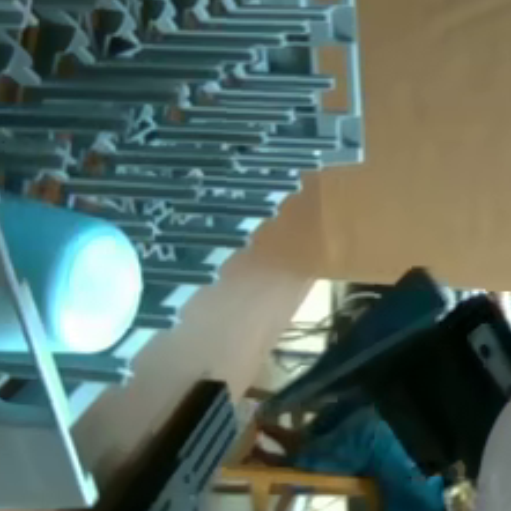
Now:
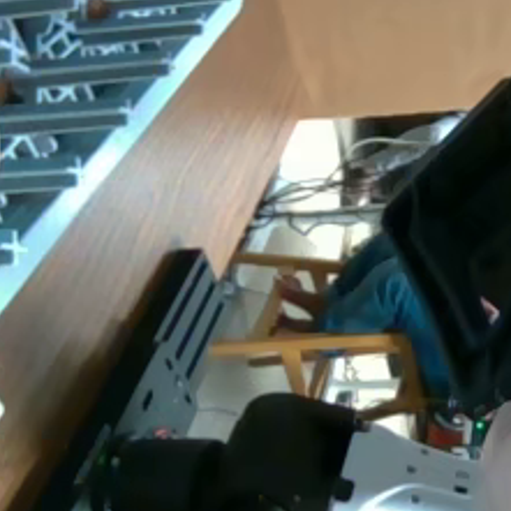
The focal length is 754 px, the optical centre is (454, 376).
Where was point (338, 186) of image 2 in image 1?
[327, 331]
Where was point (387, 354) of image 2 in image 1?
[348, 498]
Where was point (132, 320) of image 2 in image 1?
[162, 435]
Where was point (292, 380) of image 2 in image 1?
[256, 510]
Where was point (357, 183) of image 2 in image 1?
[343, 329]
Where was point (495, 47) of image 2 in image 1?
[496, 243]
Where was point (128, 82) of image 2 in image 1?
[210, 248]
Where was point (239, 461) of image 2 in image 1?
out of view
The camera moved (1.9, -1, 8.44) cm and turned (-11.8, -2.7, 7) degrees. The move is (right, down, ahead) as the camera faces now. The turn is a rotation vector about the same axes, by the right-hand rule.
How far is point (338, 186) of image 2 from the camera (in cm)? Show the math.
In image 1: (327, 331)
Lens distortion: small
Without the rotation = (327, 331) rotated by (11.8, 2.7, -7) degrees = (346, 187)
Disparity in x = 346 − 338 = 8 px, too small to triangulate
Estimated depth ≈ 355.5 cm
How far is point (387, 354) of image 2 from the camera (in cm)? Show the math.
In image 1: (348, 498)
Lens distortion: small
Without the rotation = (348, 498) rotated by (11.8, 2.7, -7) degrees = (391, 351)
Disparity in x = 391 − 387 = 4 px, too small to triangulate
Estimated depth ≈ 195.2 cm
